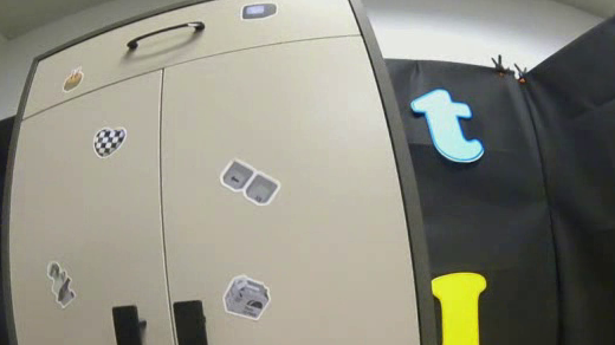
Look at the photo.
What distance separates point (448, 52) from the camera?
Relative to the camera, point (448, 52) sits at a depth of 1.36m.

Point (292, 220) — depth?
The distance from the camera to point (292, 220) comes out to 0.37m.

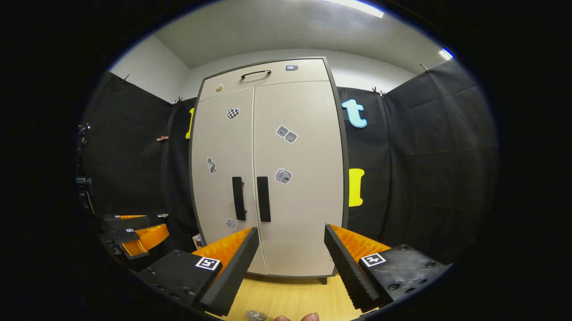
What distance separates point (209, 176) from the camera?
Relative to the camera, point (209, 176) sits at a depth of 0.42m.

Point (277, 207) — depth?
The distance from the camera to point (277, 207) comes out to 0.38m.

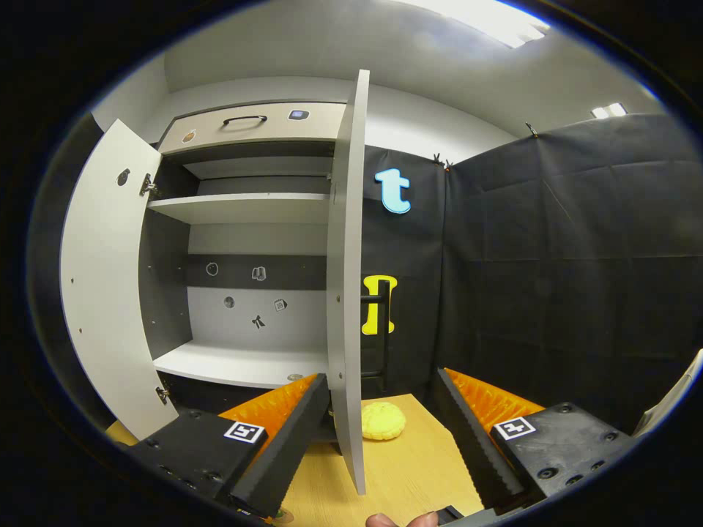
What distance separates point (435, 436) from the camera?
Relative to the camera, point (435, 436) sits at a depth of 0.52m.

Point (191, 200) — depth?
The distance from the camera to point (191, 200) comes out to 0.44m.

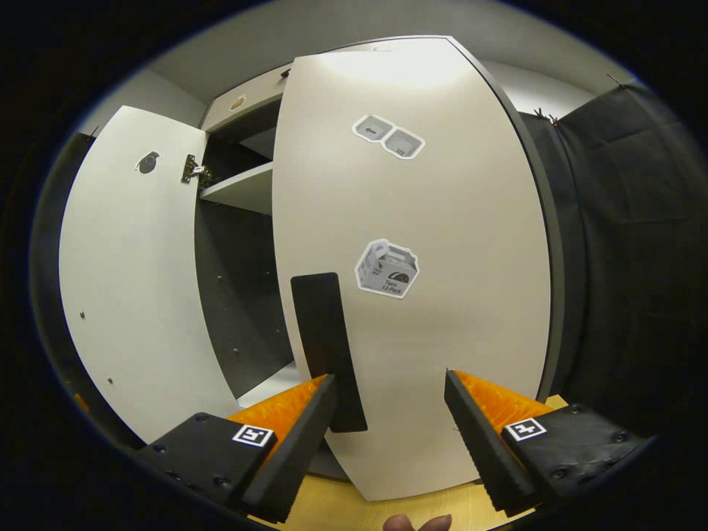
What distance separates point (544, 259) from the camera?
Relative to the camera, point (544, 259) sits at a depth of 0.17m.

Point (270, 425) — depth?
The distance from the camera to point (270, 425) comes out to 0.08m.

